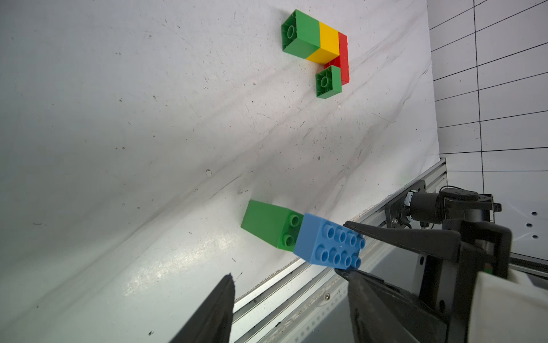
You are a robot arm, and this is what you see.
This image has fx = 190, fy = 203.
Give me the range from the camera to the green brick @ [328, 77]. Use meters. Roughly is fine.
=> 0.27 m or so.
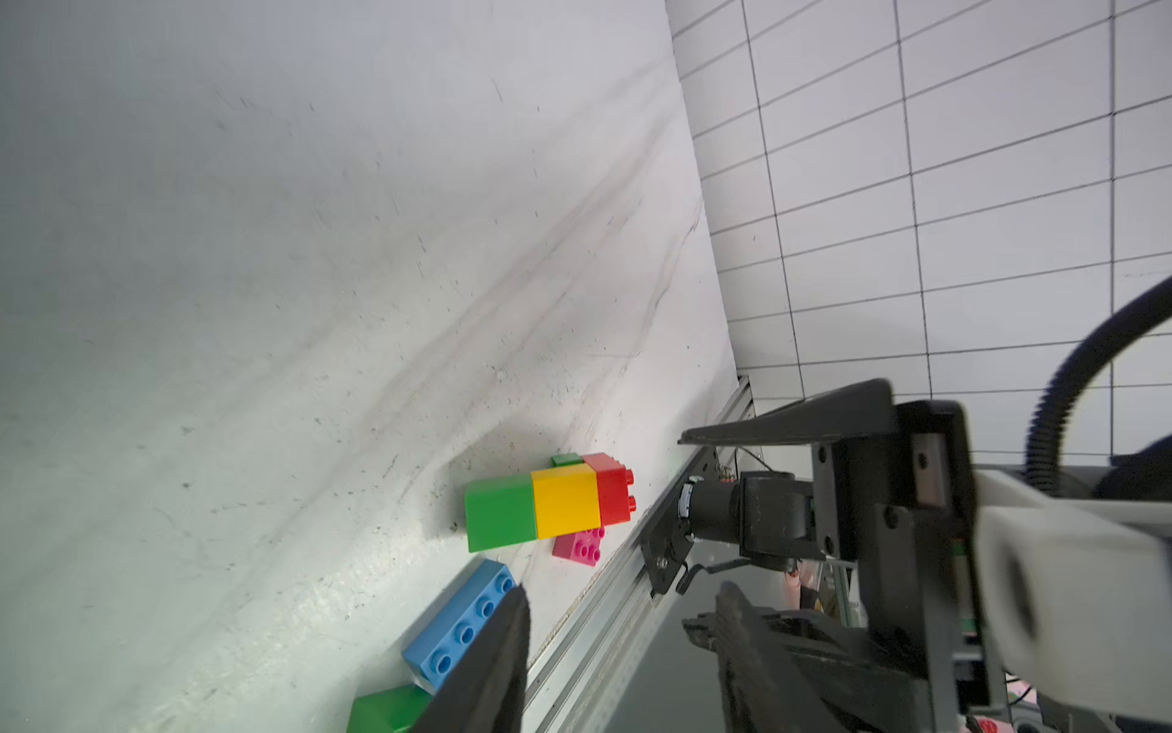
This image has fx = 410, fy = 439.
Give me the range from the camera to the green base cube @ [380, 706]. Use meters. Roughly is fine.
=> 0.20 m or so.
